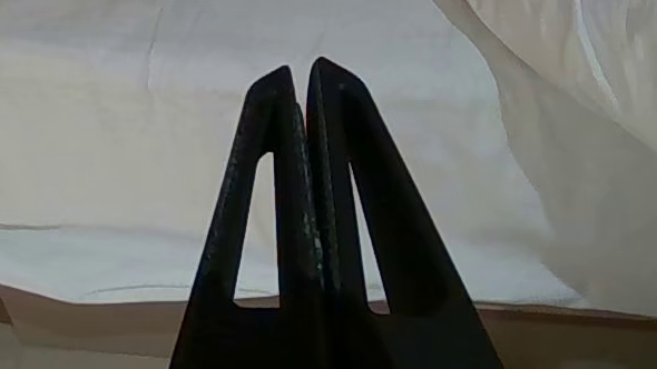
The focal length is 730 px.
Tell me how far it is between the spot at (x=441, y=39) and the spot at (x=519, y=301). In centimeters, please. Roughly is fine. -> About 27 cm.
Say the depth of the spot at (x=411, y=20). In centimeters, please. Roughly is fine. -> About 55 cm.
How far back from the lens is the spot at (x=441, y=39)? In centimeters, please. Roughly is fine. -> About 54 cm.
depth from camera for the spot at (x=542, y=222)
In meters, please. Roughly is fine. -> About 0.61 m.
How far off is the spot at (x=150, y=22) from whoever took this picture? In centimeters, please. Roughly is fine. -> About 53 cm.
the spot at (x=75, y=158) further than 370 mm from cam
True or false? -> True.
